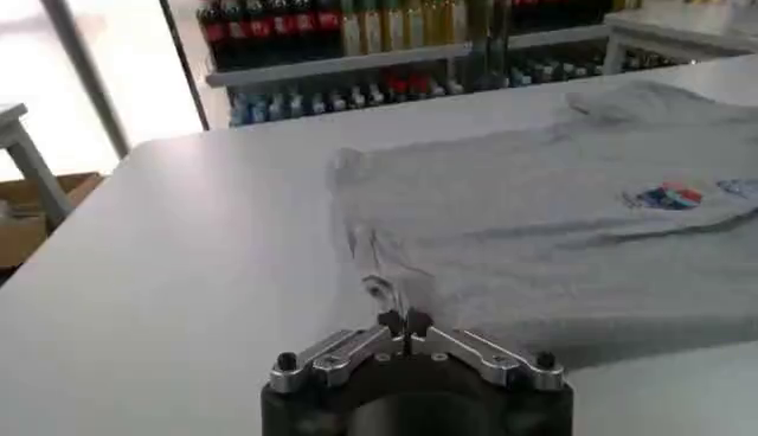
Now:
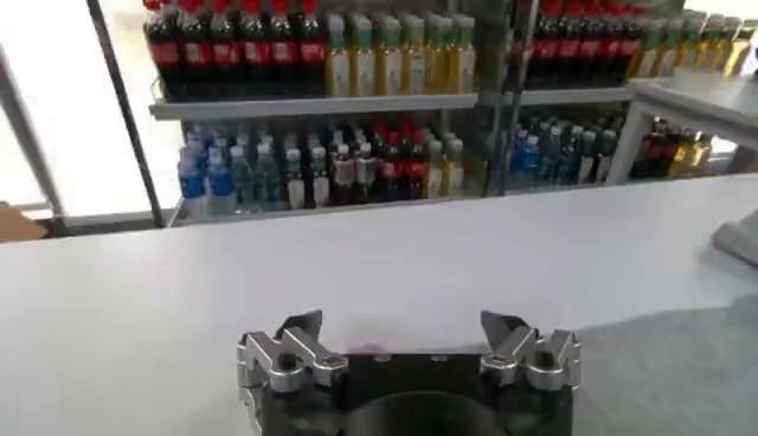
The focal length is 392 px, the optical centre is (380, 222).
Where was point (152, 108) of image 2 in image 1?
[207, 78]
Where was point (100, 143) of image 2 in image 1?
[163, 119]
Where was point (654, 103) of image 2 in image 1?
[629, 34]
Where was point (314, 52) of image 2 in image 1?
[329, 19]
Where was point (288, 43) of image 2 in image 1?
[308, 14]
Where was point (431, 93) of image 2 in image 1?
[431, 44]
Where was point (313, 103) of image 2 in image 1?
[333, 63]
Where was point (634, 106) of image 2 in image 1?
[611, 39]
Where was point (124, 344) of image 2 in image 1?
[228, 165]
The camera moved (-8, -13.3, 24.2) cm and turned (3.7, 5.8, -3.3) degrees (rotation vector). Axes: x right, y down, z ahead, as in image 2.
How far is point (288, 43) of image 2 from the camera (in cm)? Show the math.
Match in image 1: (308, 14)
Lens distortion: small
With the camera's turn undone = (308, 14) rotated by (-3.7, -5.8, 3.3) degrees = (280, 36)
Parallax in x = 280 - 288 = -8 px, too small to triangulate
Depth by eye: about 99.3 cm
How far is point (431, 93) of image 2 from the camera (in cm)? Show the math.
Match in image 1: (431, 44)
Lens distortion: small
With the camera's turn undone = (431, 44) rotated by (-3.7, -5.8, 3.3) degrees = (399, 77)
Parallax in x = 399 - 431 = -32 px
Pixels from centre = 399 - 380 = 19 px
Depth = (focal length * move right - pixels from centre * move ahead) / parallax = (392 * (-8) - 19 * 24.2) / (-32) = (-3136 - 459.8) / (-32) = -3595.8 / (-32) = 112.4 cm
